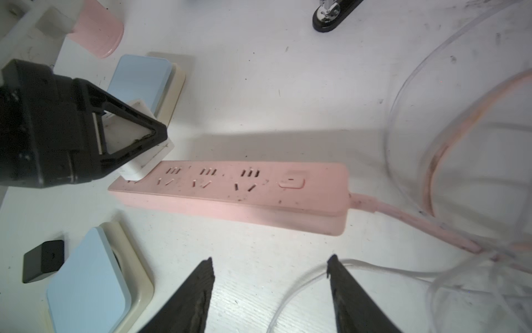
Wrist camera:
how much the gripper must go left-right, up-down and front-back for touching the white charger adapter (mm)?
123 mm left, 7 mm up and 101 mm forward to reach the white charger adapter.
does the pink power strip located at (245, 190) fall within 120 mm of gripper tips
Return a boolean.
true
